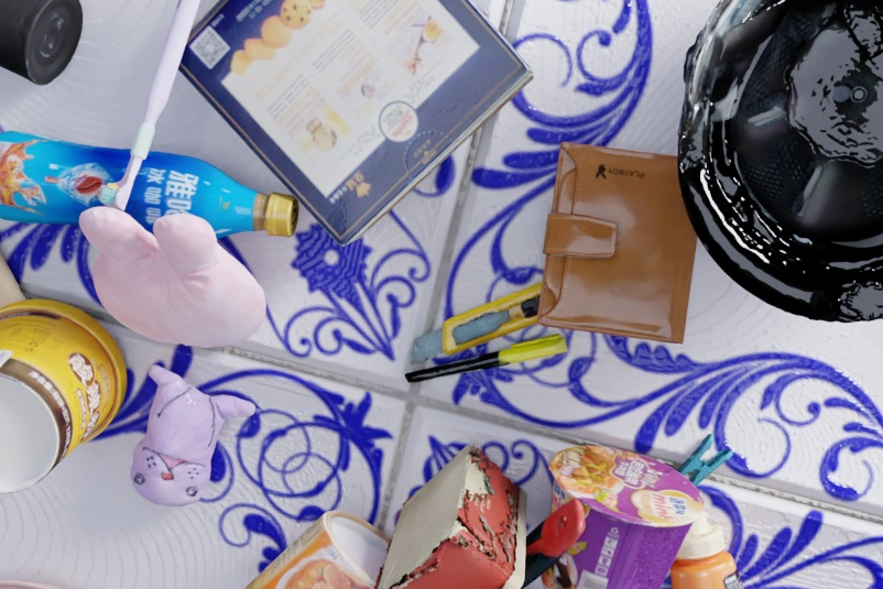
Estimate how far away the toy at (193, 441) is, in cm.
77.4
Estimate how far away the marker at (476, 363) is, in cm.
75.4
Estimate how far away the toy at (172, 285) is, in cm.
70.1
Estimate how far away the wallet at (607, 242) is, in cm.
71.3
